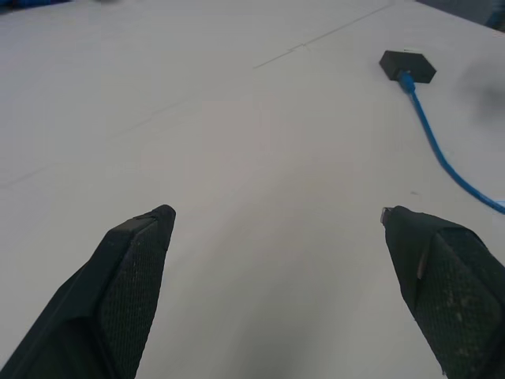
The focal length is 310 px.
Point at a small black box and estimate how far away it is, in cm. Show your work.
Location: (393, 62)
Opposite edges: (380, 64), (435, 69)
Span in pixels = √((435 − 380)² + (69 − 64)²) = 55 px
True span ≈ 6.3 cm
Distance = focal length × true span ÷ span in pixels = 310 × 6.3 ÷ 55 = 35.5 cm
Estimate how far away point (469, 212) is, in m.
0.237
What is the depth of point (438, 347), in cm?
7.1
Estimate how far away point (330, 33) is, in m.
0.447
